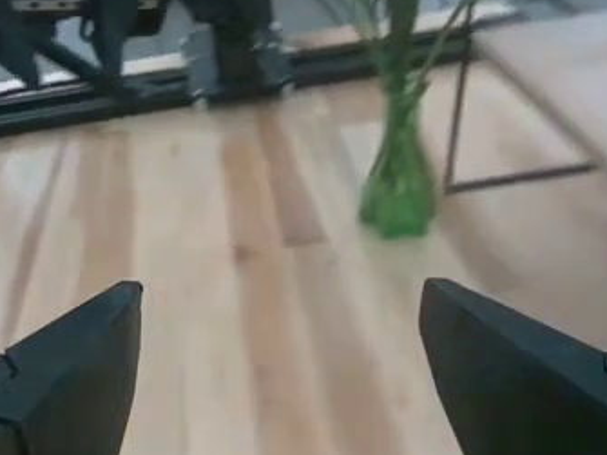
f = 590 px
The Euclidean distance from the gripper fingertips to the green vase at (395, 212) is 15.6in.
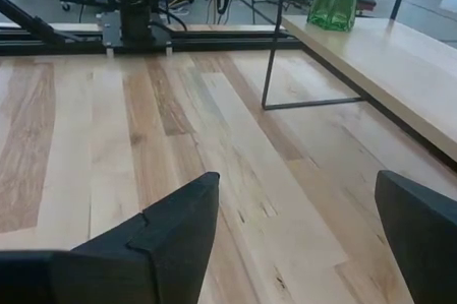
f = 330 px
The Euclidean distance from the gripper fingertips to the green vase is 13.7in.
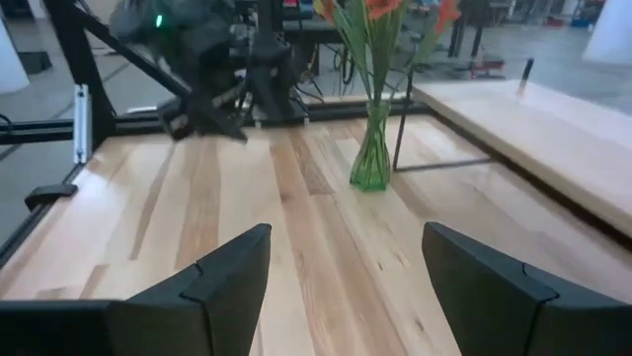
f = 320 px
The Euclidean distance from the gripper fingertips to the green vase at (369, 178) is 15.4in.
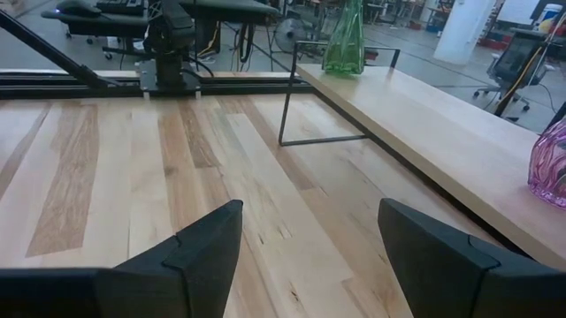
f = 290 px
The Euclidean distance from the gripper fingertips to the green vase at (342, 62) is 13.7in.
